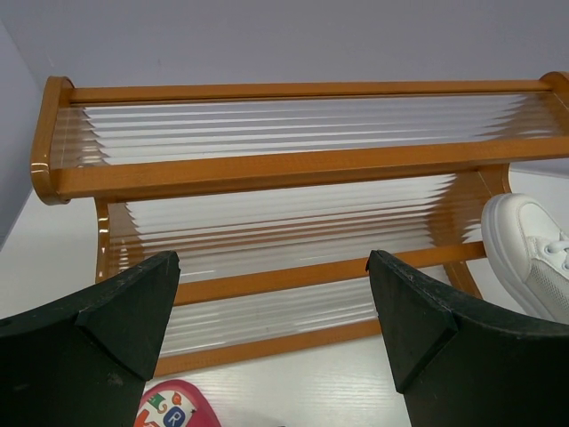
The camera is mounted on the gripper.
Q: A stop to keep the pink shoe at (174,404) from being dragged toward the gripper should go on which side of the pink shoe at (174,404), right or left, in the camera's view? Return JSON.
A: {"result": "right"}
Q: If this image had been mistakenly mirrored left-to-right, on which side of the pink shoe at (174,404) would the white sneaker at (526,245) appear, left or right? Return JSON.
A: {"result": "left"}
